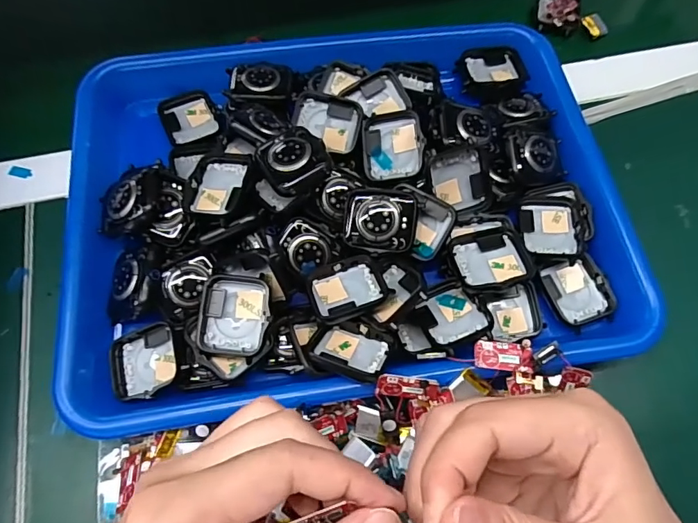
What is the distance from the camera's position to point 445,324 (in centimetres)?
26.2

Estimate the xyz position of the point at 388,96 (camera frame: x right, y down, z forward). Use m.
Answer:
(0.026, -0.108, 0.310)

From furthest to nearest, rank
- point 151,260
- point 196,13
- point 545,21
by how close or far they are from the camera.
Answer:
point 196,13 > point 545,21 > point 151,260

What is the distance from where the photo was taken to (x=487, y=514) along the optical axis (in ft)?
0.462

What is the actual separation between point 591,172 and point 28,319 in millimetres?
362

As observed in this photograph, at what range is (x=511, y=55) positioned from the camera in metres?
0.348

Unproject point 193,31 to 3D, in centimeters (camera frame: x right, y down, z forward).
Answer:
(-31.7, -46.7, 96.4)

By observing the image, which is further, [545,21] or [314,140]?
[545,21]

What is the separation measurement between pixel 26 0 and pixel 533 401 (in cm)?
88.4

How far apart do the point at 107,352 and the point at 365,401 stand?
144mm

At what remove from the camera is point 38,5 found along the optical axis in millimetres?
724

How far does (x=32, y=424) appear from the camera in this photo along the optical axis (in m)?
0.274

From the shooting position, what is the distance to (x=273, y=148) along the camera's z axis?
269mm

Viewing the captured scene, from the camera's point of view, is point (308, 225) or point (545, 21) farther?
point (545, 21)

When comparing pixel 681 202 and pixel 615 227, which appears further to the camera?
pixel 681 202

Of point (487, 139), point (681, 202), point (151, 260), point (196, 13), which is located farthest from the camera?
point (196, 13)

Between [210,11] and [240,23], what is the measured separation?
0.235 feet

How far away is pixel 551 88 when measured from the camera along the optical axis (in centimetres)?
32.9

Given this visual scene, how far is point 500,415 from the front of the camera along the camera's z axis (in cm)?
15.4

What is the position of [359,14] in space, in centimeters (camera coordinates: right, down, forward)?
(2.7, -60.9, 117.0)

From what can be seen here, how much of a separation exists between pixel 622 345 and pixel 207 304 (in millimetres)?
225

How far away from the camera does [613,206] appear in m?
0.287

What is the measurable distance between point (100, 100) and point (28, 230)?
0.099m
